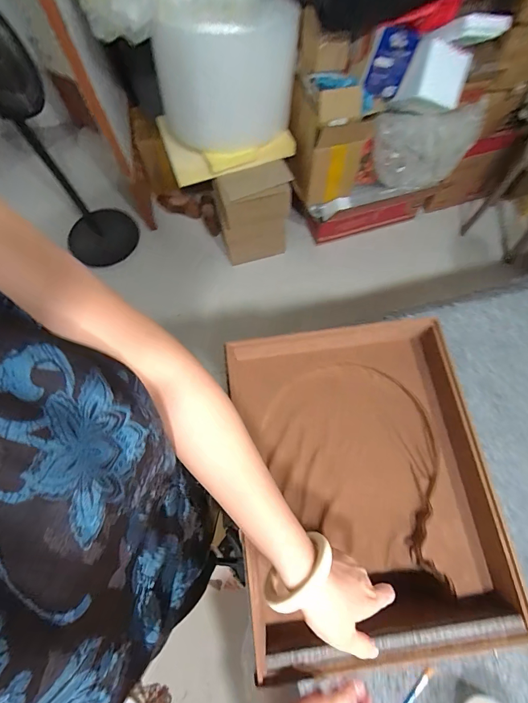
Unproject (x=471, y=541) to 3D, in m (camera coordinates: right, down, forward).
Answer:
(0.303, 0.280, 0.471)

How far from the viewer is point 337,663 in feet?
1.221

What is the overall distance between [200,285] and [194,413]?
5.378ft

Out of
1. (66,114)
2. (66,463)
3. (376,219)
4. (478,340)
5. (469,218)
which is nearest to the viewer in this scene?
(66,463)

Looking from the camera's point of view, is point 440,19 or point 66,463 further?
point 440,19

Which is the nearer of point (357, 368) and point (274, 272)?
point (357, 368)

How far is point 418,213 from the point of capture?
1625 millimetres

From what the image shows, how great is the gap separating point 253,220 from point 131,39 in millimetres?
580

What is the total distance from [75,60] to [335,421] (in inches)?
52.47

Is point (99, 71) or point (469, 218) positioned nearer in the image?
point (99, 71)

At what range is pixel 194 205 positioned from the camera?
5.155 ft

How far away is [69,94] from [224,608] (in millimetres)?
2390

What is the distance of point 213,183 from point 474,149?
3.353ft

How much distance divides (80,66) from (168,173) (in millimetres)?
458

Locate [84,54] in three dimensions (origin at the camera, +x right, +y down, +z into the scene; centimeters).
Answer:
(-53.6, -88.1, 106.8)

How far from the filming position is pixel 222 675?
1067 mm

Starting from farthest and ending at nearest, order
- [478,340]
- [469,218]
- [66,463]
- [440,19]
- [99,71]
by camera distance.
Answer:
[469,218]
[99,71]
[440,19]
[478,340]
[66,463]

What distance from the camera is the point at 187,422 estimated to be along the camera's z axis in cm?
31.6

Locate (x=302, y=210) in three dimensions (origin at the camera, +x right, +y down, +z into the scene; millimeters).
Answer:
(147, -532, 1305)

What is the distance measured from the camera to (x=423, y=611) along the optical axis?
473 millimetres

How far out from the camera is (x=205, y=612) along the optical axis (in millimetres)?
1204

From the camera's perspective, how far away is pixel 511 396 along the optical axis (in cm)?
63.0

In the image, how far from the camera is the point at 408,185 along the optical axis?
1.269m
